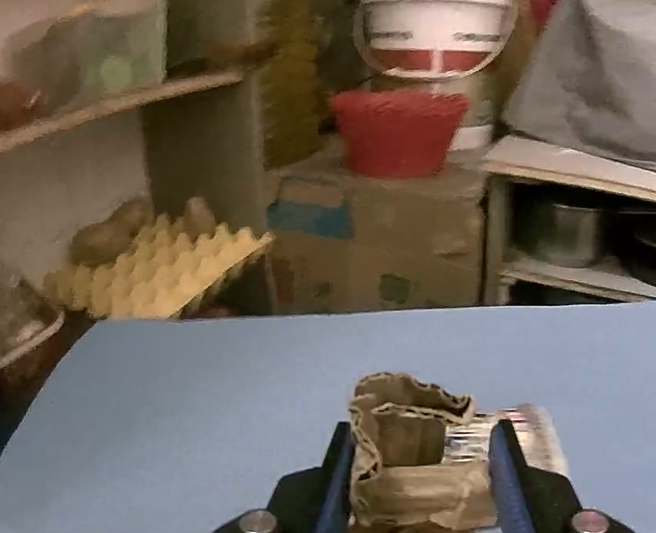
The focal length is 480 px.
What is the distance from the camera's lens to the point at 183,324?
0.451 meters

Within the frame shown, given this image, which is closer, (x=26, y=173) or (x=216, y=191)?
(x=26, y=173)

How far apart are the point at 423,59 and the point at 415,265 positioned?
0.415 meters

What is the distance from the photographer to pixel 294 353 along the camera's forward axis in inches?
15.64

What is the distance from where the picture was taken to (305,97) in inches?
34.76

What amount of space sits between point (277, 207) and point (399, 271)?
230 millimetres

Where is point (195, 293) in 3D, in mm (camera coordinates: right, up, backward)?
(-179, -34, -627)

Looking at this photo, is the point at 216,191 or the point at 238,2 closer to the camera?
the point at 238,2

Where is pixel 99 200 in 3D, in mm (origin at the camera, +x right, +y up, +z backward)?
(-407, 120, -771)

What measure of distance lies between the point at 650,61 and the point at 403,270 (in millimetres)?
534

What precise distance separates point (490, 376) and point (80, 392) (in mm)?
353

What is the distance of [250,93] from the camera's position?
0.693m

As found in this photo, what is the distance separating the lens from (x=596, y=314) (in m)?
0.404

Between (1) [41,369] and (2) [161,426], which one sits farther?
(1) [41,369]

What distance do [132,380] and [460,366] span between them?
279mm

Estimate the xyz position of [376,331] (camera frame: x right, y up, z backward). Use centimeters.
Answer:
(4.2, -5.6, -41.1)

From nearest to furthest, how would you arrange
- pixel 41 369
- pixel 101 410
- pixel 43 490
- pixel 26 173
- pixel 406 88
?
pixel 43 490 → pixel 101 410 → pixel 41 369 → pixel 26 173 → pixel 406 88

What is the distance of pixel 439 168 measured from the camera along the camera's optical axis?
29.94 inches

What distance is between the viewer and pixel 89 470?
0.298 m

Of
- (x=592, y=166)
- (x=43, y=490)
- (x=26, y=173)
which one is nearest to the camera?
(x=43, y=490)

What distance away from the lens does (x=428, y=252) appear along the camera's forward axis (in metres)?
0.675

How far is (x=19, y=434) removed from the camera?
13.15 inches

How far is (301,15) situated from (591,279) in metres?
0.727
